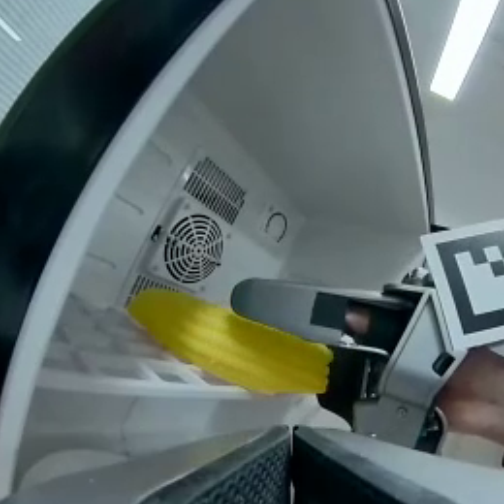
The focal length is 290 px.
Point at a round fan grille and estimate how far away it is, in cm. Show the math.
Pixel: (194, 241)
Edge pixels: (192, 216), (192, 282)
Apparent span = 282 - 216 = 66 px
Actual span ≈ 7.6 cm
Distance = focal length · actual span / apparent span = 290 · 7.6 / 66 = 33.4 cm
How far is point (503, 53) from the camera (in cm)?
136.3
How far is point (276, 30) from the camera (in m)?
0.159
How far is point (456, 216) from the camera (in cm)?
251.3
